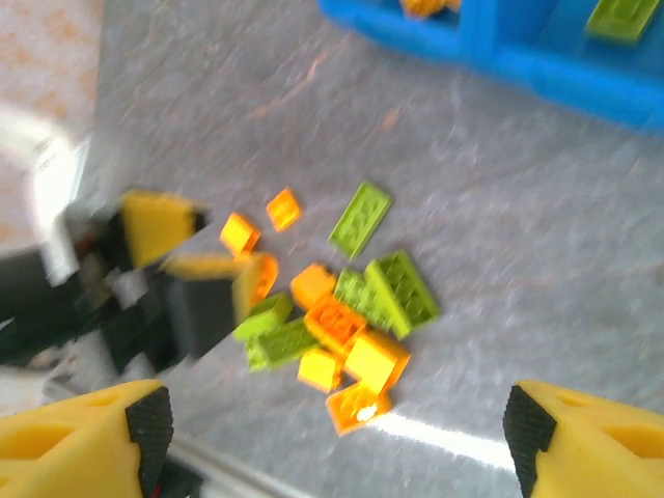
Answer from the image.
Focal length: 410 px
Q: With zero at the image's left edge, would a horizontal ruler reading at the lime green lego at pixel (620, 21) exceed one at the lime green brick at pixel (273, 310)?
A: yes
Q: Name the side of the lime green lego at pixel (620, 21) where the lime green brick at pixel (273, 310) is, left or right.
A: left
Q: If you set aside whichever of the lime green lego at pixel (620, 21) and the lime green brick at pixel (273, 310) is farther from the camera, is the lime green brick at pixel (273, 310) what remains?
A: no
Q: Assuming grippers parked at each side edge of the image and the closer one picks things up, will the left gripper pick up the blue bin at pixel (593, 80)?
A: no
